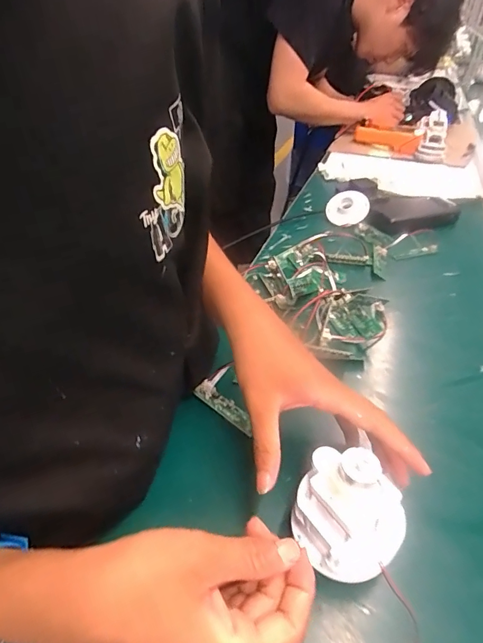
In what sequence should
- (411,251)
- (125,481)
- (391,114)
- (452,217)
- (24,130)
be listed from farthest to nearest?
(391,114) → (452,217) → (411,251) → (125,481) → (24,130)

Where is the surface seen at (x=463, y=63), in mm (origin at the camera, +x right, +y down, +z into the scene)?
(1133, -1322, 2104)

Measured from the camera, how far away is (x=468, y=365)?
17.76 inches

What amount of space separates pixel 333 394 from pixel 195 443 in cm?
14.0

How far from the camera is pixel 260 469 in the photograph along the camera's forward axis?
11.40 inches

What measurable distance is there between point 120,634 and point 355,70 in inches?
65.59

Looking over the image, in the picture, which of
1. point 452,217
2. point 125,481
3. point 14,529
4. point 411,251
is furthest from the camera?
point 452,217

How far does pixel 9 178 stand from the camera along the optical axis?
8.42 inches

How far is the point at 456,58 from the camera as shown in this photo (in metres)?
2.210

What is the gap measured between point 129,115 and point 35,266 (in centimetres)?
9.5

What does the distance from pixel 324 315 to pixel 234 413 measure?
0.529 ft

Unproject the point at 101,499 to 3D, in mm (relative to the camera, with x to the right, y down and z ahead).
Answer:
(-92, 117, 271)

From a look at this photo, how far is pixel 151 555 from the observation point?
0.205 m

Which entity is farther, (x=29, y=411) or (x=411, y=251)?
(x=411, y=251)

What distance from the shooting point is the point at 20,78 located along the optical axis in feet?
0.663

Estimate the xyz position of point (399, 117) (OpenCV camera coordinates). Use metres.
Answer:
(0.388, -0.503, 1.014)

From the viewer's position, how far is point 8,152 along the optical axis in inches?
8.31

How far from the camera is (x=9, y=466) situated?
0.738 feet

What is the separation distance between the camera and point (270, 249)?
0.622 m

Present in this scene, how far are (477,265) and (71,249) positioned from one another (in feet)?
1.823

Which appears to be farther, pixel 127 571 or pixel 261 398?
pixel 261 398

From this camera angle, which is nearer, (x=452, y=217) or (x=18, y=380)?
(x=18, y=380)

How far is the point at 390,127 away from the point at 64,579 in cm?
109.6
